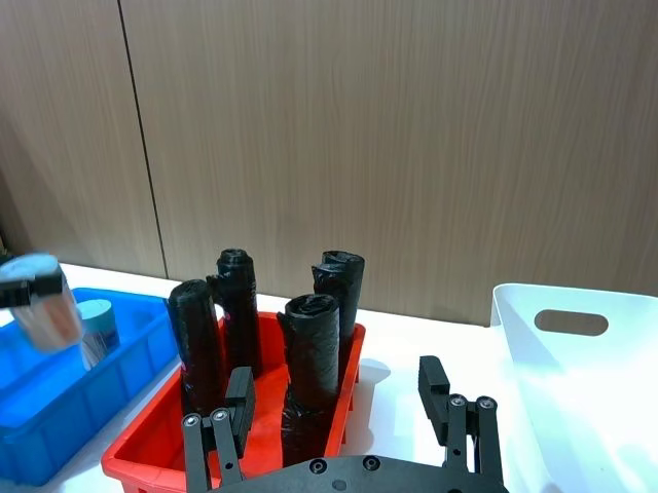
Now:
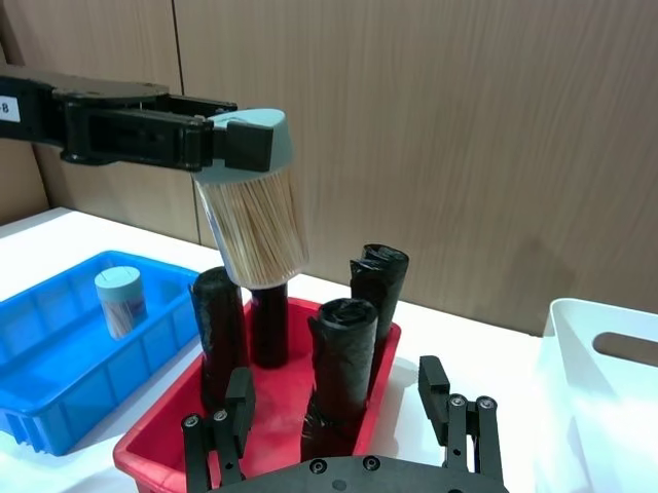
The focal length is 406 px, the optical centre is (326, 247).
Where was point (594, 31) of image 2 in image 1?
[496, 57]
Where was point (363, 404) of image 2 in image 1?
[334, 392]
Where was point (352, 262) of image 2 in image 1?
[313, 268]
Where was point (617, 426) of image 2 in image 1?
[564, 393]
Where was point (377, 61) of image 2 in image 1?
[320, 92]
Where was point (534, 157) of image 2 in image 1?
[464, 165]
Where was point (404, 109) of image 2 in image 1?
[348, 133]
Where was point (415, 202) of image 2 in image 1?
[368, 215]
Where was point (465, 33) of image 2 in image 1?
[393, 64]
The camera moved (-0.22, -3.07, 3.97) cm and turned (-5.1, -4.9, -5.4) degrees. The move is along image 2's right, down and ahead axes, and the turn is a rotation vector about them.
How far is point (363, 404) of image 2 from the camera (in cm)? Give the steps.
Match in image 1: (334, 392)
Lens distortion: small
Without the rotation = (334, 392) rotated by (5.1, 4.9, 5.4) degrees = (356, 355)
Parallax in y = 355 - 404 = -49 px
Pixels from centre = 355 - 247 = 108 px
Depth = (focal length × move down - pixels from centre × move ahead) / parallax = (406 × (-3.07) - 108 × 3.97) / (-49) = (-1246.42 - 428.76) / (-49) = -1675.18 / (-49) = 34.2 cm
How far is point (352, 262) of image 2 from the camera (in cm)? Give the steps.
Match in image 1: (313, 268)
Lens distortion: small
Without the rotation = (313, 268) rotated by (5.1, 4.9, 5.4) degrees = (347, 232)
Parallax in y = 232 - 262 = -30 px
Pixels from centre = 232 - 247 = -15 px
Depth = (focal length × move down - pixels from centre × move ahead) / parallax = (406 × (-3.07) - (-15) × 3.97) / (-30) = (-1246.42 - (-59.55)) / (-30) = -1186.87 / (-30) = 39.6 cm
